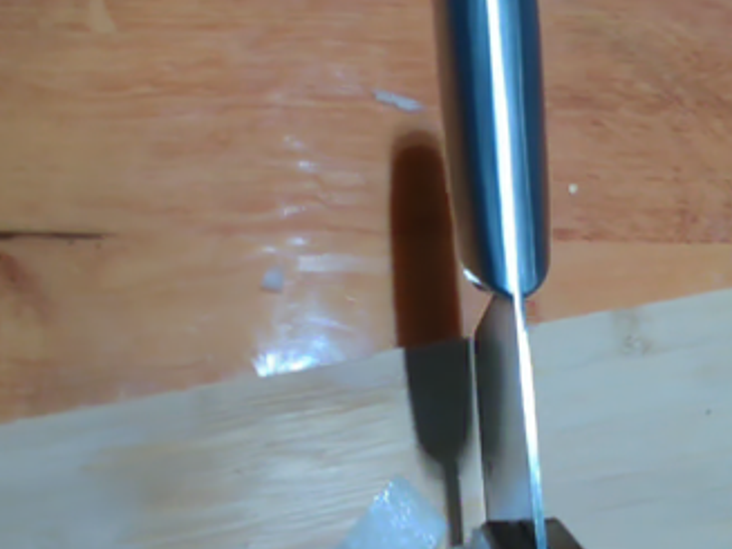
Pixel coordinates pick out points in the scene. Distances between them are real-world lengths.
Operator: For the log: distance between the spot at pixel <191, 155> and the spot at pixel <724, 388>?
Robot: 20.2 centimeters
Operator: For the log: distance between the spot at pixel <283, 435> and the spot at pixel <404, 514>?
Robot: 4.6 centimeters
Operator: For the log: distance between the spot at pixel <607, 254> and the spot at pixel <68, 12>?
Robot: 22.1 centimeters
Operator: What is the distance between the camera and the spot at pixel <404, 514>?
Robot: 31.5 centimeters
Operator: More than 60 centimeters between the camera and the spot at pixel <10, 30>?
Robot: nope
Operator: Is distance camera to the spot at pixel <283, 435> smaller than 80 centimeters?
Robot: yep
